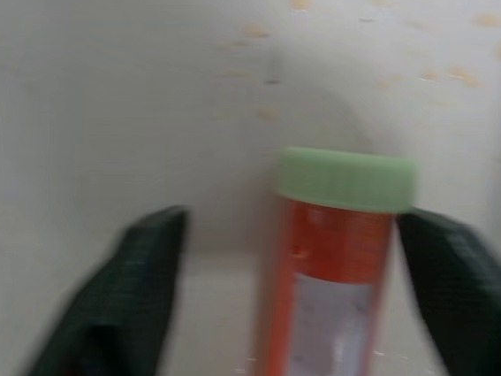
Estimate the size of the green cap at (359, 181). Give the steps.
Actual size ≈ 3.8 cm
Opposite edges: (279, 172), (414, 188)
Apparent size = √((414 − 279)² + (188 − 172)²) = 136 px
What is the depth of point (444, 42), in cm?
10.8
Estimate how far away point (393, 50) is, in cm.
10.7
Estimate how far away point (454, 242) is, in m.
0.073
